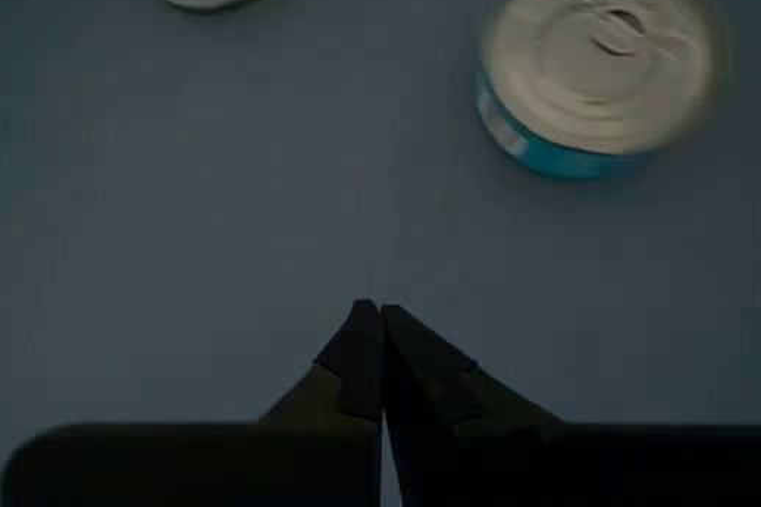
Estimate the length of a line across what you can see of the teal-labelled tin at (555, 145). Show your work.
True size ≈ 6.2 cm
Opposite edges: (476, 105), (611, 174)
Size in the image = √((611 - 476)² + (174 - 105)²) = 152 px
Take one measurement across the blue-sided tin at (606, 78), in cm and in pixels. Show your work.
True size ≈ 8.9 cm
Opposite edges: (478, 78), (719, 78)
Size in the image = 719 - 478 = 241 px
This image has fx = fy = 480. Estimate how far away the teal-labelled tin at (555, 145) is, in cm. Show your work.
Distance from the camera = focal length · true size / size in the image = 480 · 6.2 / 152 = 19.6 cm
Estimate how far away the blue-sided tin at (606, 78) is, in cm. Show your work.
Distance from the camera = focal length · true size / size in the image = 480 · 8.9 / 241 = 17.7 cm
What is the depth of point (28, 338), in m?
0.22
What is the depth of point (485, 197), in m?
0.21
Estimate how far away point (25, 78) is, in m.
0.25
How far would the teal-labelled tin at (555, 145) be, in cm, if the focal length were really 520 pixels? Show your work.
Distance from the camera = focal length · true size / size in the image = 520 · 6.2 / 152 = 21.2 cm
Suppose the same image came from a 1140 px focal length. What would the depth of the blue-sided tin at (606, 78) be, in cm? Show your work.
Distance from the camera = focal length · true size / size in the image = 1140 · 8.9 / 241 = 42.1 cm
